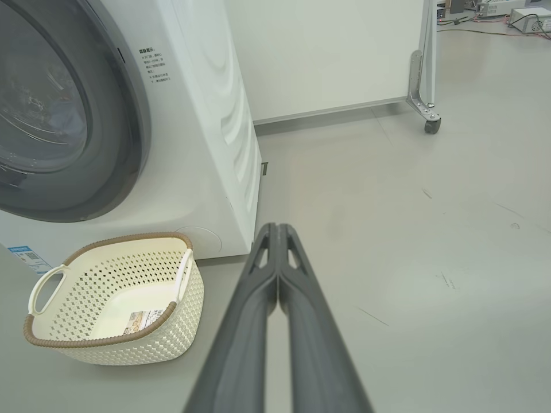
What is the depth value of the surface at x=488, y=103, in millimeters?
1062
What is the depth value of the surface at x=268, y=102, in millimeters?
1056
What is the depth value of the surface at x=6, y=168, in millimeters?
437
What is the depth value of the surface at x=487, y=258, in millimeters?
574
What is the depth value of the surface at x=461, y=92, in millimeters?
1176
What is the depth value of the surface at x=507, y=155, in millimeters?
814
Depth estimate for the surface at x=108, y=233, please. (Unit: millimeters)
589
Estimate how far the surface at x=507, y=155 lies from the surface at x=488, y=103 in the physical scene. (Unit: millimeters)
370
